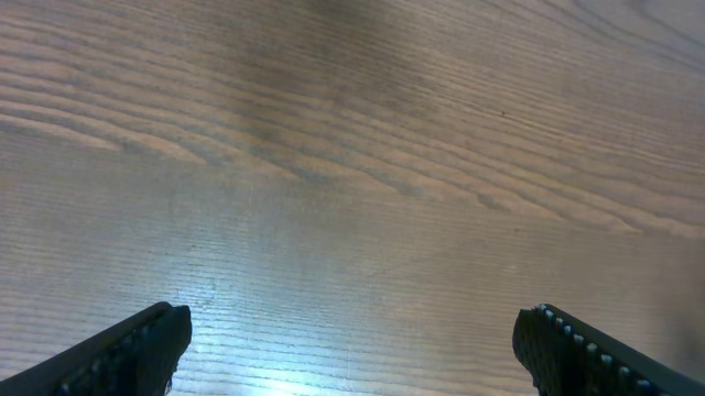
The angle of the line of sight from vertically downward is 14 deg.
